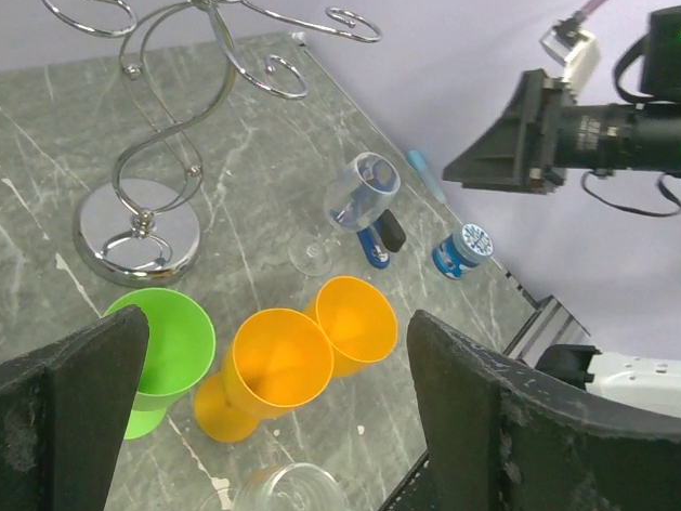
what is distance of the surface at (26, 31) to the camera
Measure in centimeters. Around 55.0 centimeters.
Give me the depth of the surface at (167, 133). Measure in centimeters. Around 41.3 centimeters.
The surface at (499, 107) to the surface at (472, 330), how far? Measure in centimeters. Around 36.5 centimeters.
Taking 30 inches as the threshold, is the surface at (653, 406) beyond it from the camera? No.
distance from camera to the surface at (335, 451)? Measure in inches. Around 20.5 inches.
